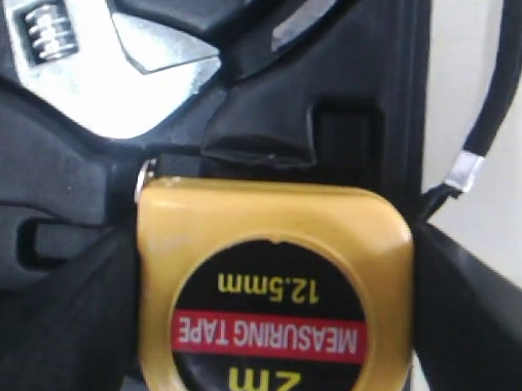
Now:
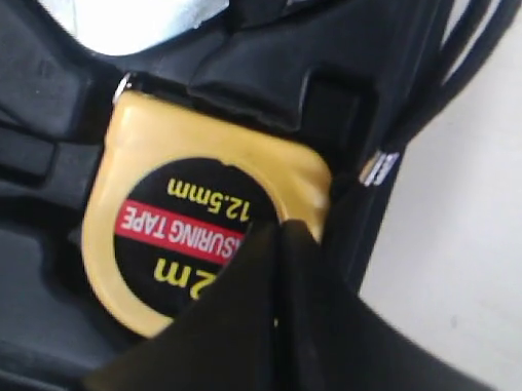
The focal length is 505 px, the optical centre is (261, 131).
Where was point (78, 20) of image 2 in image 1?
[89, 114]
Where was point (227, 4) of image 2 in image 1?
[219, 64]
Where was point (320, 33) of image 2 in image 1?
[311, 68]
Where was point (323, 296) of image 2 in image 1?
on the gripper
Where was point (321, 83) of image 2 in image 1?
[325, 114]
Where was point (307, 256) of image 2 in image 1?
on the gripper
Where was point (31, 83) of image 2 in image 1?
[62, 181]
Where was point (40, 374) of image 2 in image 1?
out of view
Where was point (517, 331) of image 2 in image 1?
out of view
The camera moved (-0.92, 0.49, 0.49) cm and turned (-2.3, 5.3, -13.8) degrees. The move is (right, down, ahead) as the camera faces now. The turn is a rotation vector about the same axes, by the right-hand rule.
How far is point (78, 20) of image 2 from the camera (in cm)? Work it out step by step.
Match in image 1: (89, 114)
Lens distortion: small
Without the rotation = (89, 114) rotated by (2.3, -5.3, 13.8) degrees = (47, 45)
Parallax in x = 47 - 78 = -31 px
Pixels from centre = 47 - 261 = -214 px
Depth = (focal length * move right - pixels from centre * move ahead) / parallax = (505 * (-0.92) - (-214) * 0.49) / (-31) = (-464.6 - (-104.86)) / (-31) = -359.74 / (-31) = 11.6 cm
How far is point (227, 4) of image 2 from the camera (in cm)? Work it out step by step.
Match in image 1: (219, 64)
Lens distortion: small
Without the rotation = (219, 64) rotated by (2.3, -5.3, 13.8) degrees = (192, 29)
Parallax in x = 192 - 227 = -35 px
Pixels from centre = 192 - 261 = -69 px
Depth = (focal length * move right - pixels from centre * move ahead) / parallax = (505 * (-0.92) - (-69) * 0.49) / (-35) = (-464.6 - (-33.81)) / (-35) = -430.79 / (-35) = 12.3 cm
